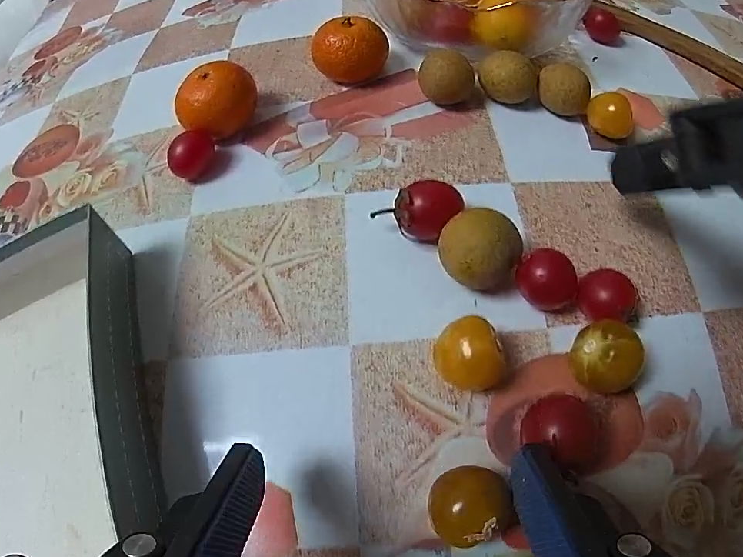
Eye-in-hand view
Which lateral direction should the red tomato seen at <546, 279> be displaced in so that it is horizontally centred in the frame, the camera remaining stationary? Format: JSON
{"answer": "left"}
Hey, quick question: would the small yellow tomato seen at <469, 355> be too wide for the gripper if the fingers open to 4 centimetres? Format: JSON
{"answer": false}
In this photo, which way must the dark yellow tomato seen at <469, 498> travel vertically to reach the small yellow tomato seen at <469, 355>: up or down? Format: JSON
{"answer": "up"}
